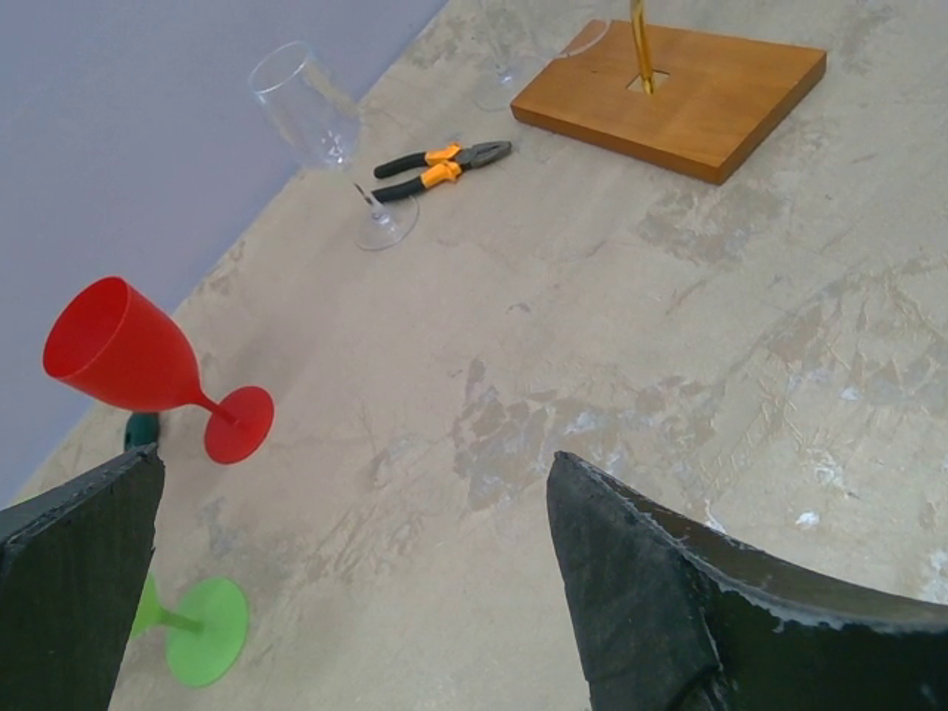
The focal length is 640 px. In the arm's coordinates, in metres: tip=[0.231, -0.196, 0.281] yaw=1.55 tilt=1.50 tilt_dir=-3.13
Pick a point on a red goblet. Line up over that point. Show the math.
Red goblet: pixel (119, 354)
Where the gripper would land: (601, 671)
Error right in the picture ≈ -0.244 m
Error up in the picture ≈ 0.189 m
Picture right, in the arm's axes = (cos(yaw), sin(yaw)) = (cos(1.55), sin(1.55)) = (0.021, 1.000)
Picture up, in the arm's axes = (-sin(yaw), cos(yaw)) = (-1.000, 0.021)
Move = error right · picture right + error up · picture up = -0.244 · (0.021, 1.000) + 0.189 · (-1.000, 0.021) = (-0.194, -0.240) m
Target = tip + move = (0.231, -0.196) + (-0.194, -0.240) = (0.037, -0.436) m
Distance to move = √((-0.194)² + (-0.240)²) = 0.309 m
Lined up already (within 0.02 m)? 0.309 ≥ 0.02, so no
